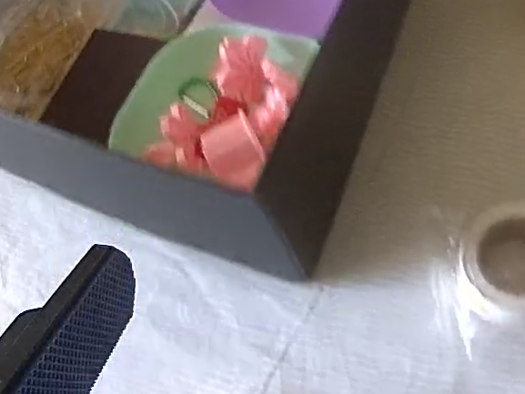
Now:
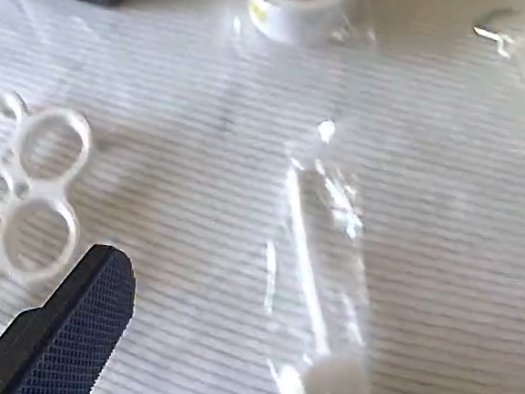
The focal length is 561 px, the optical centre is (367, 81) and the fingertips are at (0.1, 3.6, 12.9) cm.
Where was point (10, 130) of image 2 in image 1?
out of view
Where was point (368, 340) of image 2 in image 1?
out of view
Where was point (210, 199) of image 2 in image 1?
out of view
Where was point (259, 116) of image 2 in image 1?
out of view
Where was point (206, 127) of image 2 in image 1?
out of view
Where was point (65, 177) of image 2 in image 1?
out of view
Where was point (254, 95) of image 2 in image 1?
[479, 382]
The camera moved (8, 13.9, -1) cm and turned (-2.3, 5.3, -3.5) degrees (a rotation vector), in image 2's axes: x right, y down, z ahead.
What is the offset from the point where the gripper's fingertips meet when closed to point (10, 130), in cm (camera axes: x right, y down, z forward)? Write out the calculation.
Same point in image 1: out of view, so can't triangulate
Depth by eye ≈ 25.2 cm
Right of the camera ≈ -18.8 cm
Down from the camera ≈ 2.6 cm
From the fingertips = (right, down, depth) - fingertips = (-18.8, 2.6, 25.2) - (0.1, 3.6, 12.9) = (-18.9, -1.0, 12.3) cm
Would the fingertips close on that exact spot? no
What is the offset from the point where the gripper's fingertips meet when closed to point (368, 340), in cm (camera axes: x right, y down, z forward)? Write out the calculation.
Same point in image 1: out of view, so can't triangulate
Depth by eye ≈ 20.6 cm
Right of the camera ≈ 0.0 cm
Down from the camera ≈ 10.3 cm
From the fingertips = (right, down, depth) - fingertips = (0.0, 10.3, 20.6) - (0.1, 3.6, 12.9) = (-0.1, 6.7, 7.7) cm
Would the fingertips close on that exact spot? no
